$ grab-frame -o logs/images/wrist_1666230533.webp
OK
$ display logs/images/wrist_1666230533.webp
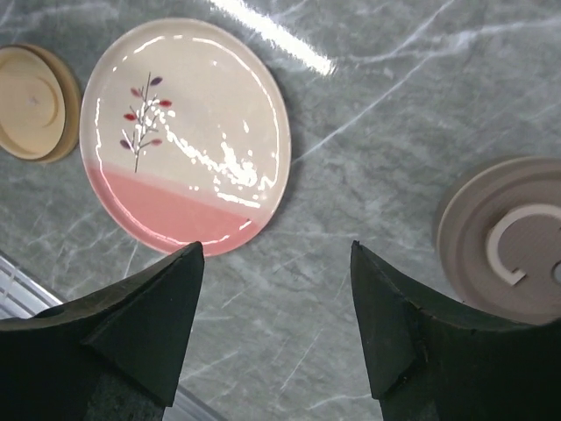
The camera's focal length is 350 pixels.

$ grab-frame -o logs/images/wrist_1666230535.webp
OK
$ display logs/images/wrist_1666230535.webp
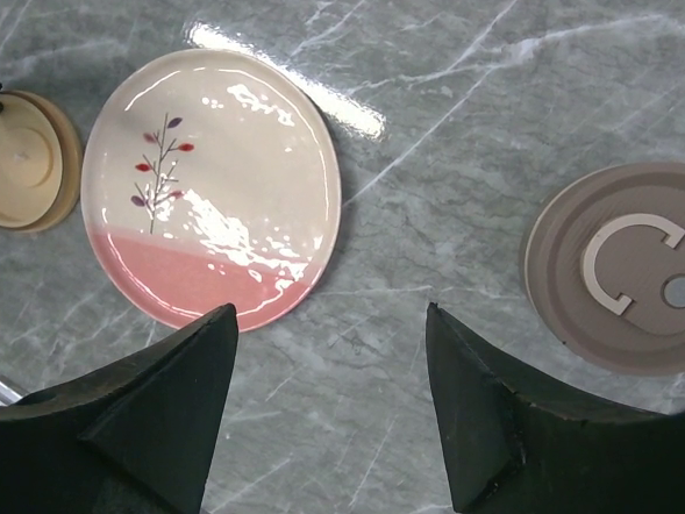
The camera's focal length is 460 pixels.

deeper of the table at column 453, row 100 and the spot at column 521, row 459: The table at column 453, row 100.
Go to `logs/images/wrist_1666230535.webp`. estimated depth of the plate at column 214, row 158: 339 millimeters.
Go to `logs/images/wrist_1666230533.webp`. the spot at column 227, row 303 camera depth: 349 millimeters.
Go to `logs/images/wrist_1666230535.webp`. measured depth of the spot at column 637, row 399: 307 millimeters.
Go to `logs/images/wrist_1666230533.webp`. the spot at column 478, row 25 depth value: 247 millimeters.
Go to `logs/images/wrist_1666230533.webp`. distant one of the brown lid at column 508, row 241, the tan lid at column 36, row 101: The tan lid.
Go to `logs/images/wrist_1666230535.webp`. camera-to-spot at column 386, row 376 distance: 340 millimeters.
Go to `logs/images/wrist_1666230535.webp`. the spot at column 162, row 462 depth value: 91 millimeters.
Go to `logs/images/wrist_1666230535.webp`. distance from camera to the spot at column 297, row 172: 326 millimeters.
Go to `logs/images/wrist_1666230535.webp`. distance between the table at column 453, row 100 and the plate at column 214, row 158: 175 millimeters.
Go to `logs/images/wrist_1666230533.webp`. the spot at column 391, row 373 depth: 89 millimeters.
